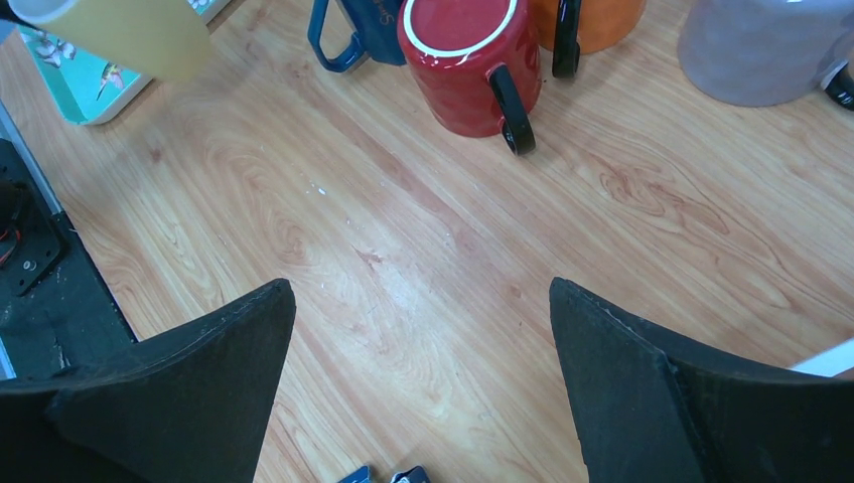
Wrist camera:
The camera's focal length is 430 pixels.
1. If the red mug at (469, 45) is tapped gently on its left side as the camera sees it, so it shifts a bit, are the yellow mug at (146, 34) and the red mug at (469, 45) further apart or closer together afterwards?
Further apart.
2. In pixel coordinates where y counts downward from the top row, which of the red mug at (469, 45) or the handle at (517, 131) has the larger y value?
The handle.
3. The yellow mug at (146, 34) would end up on which side, right or left, if the picture were turned through 360°?
Left.
